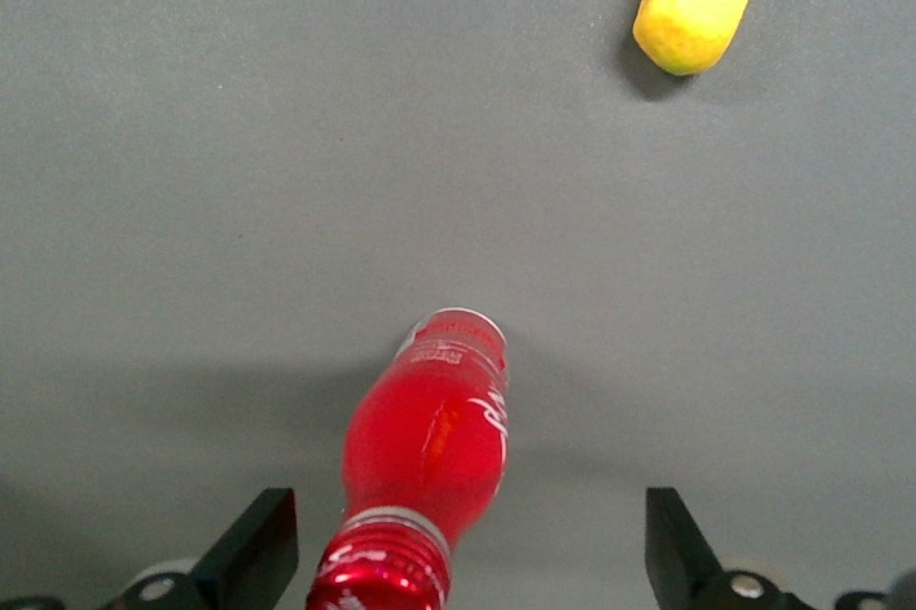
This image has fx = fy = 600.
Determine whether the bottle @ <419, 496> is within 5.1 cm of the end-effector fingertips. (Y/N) Y
